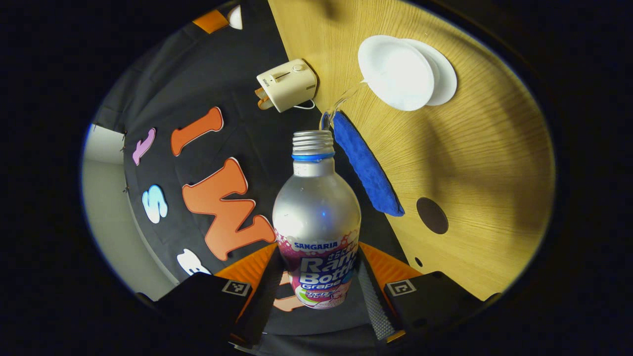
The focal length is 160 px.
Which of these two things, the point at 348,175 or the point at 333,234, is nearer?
the point at 333,234

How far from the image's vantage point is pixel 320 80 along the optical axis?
0.364 m

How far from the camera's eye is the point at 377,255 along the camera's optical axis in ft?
0.354

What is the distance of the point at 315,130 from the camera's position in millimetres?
92

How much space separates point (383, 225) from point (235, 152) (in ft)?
2.103

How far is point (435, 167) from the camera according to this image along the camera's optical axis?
6.58 inches

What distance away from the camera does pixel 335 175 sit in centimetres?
10.2

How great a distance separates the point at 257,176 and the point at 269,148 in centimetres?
12.7

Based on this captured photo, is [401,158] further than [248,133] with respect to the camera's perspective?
No

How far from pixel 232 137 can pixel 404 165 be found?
0.624 metres

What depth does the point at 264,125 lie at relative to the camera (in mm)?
569

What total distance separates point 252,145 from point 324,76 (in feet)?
1.252

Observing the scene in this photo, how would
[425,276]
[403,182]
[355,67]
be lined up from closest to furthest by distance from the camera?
[425,276] → [355,67] → [403,182]

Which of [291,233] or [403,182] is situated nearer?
[291,233]

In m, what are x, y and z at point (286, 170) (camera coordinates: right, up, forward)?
(-0.101, 0.042, 0.536)

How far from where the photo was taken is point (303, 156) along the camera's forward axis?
0.304 feet

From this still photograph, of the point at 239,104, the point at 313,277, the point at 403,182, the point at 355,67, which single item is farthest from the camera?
the point at 239,104

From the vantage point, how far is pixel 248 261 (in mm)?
100

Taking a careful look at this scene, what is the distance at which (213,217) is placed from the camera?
1.671 feet

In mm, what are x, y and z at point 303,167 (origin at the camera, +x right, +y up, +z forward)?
(-8, 10, 95)

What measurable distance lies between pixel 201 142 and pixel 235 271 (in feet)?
2.337

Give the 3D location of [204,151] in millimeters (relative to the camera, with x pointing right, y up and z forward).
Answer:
(-493, 151, 562)

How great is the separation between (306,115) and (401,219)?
21.17 inches
